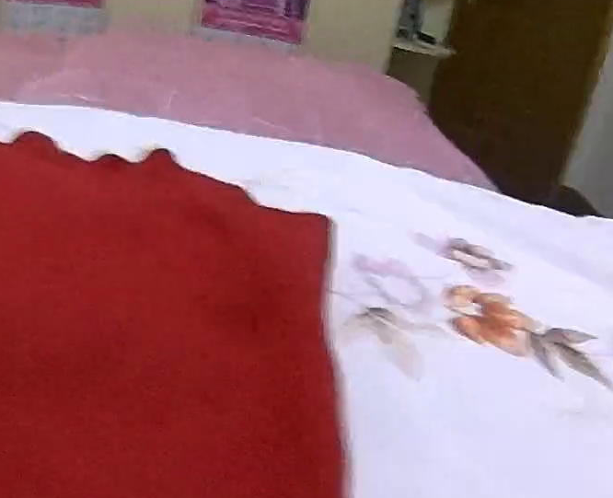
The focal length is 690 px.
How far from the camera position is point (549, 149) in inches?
132.63

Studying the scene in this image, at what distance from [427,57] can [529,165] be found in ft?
2.601

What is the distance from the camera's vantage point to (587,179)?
3.440 metres

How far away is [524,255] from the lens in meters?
0.437

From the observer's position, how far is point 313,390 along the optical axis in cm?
21.2

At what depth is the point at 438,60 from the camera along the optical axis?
3.083m

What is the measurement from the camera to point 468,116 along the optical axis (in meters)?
3.236

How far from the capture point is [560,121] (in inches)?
130.31

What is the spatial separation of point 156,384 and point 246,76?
1.531 meters

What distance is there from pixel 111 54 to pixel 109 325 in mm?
1576

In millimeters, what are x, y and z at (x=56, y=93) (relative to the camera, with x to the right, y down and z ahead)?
(-467, -318, 1263)

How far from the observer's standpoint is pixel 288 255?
28.2 cm

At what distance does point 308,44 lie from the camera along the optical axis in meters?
2.606

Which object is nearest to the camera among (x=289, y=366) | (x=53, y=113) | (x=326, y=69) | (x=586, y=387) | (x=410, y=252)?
(x=289, y=366)

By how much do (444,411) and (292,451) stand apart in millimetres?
108

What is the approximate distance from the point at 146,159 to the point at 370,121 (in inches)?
49.76

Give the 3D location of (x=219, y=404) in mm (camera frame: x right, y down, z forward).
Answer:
(-23, 42, 183)

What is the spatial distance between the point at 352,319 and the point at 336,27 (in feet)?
8.032

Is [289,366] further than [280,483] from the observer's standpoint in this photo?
Yes

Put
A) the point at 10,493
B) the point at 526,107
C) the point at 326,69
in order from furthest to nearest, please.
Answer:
the point at 526,107 > the point at 326,69 > the point at 10,493

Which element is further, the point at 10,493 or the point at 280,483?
the point at 280,483

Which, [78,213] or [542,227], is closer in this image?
[78,213]

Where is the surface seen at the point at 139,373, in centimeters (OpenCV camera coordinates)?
(-4.8, 3.6, 19.2)
